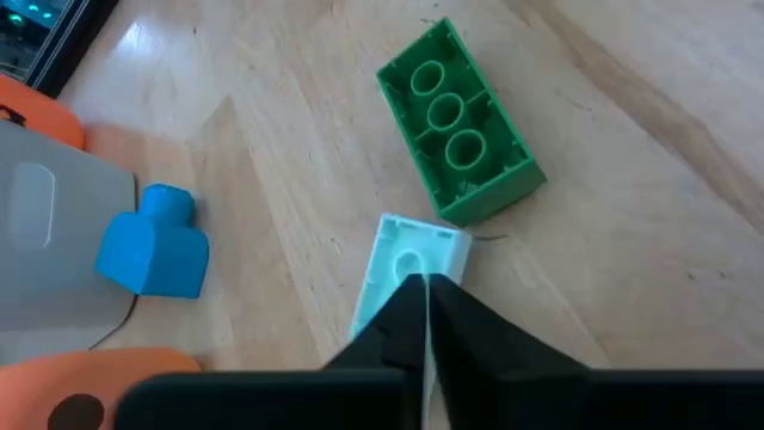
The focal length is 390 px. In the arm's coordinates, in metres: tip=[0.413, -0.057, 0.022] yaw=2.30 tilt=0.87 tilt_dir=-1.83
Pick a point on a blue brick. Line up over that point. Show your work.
Blue brick: at (152, 243)
Spot straight below the gripper: (459, 297)
Error right in the picture ~ -0.150 m
Error up in the picture ~ 0.035 m
Picture right, in the arm's axes = (cos(yaw), sin(yaw)) = (cos(2.30), sin(2.30)) = (-0.666, 0.746)
Picture up, in the arm's axes = (-sin(yaw), cos(yaw)) = (-0.746, -0.666)
Move = error right * picture right + error up * picture up = -0.150 * (-0.666, 0.746) + 0.035 * (-0.746, -0.666) = (0.074, -0.135) m
New position = tip + move = (0.413, -0.057) + (0.074, -0.135) = (0.487, -0.192) m
Length of the move = sqrt(0.074**2 + (-0.135)**2) = 0.154 m
Already lined up (within 0.02 m)? 0.154 >= 0.02, so no
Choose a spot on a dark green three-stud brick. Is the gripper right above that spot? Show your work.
Dark green three-stud brick: at (460, 123)
Spot straight below the gripper: (459, 297)
Error right in the picture ~ 0.014 m
Error up in the picture ~ 0.049 m
Picture right, in the arm's axes = (cos(yaw), sin(yaw)) = (cos(2.30), sin(2.30)) = (-0.666, 0.746)
Picture up, in the arm's axes = (-sin(yaw), cos(yaw)) = (-0.746, -0.666)
Move = error right * picture right + error up * picture up = 0.014 * (-0.666, 0.746) + 0.049 * (-0.746, -0.666) = (-0.046, -0.022) m
New position = tip + move = (0.413, -0.057) + (-0.046, -0.022) = (0.367, -0.079) m
Length of the move = sqrt((-0.046)**2 + (-0.022)**2) = 0.051 m
Lined up (within 0.02 m)? 0.051 >= 0.02, so no
